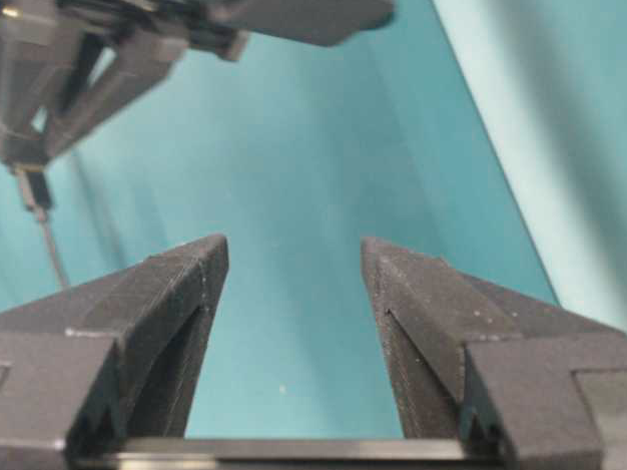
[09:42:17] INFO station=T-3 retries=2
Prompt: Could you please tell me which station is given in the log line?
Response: The station given in the log line is T-3.

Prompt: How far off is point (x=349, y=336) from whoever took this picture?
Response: 43.5 centimetres

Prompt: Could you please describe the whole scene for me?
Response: Two dark grey gripper jaws reach in from the bottom of the view over a smooth teal background. At the upper left there is a blurry dark grey mechanical-looking object with a thin shaft pointing downwards, and a paler band runs diagonally along the right side.

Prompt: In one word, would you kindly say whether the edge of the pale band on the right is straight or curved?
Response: Straight

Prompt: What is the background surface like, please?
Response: A smooth teal surface.

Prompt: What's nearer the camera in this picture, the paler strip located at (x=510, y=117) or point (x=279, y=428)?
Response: point (x=279, y=428)

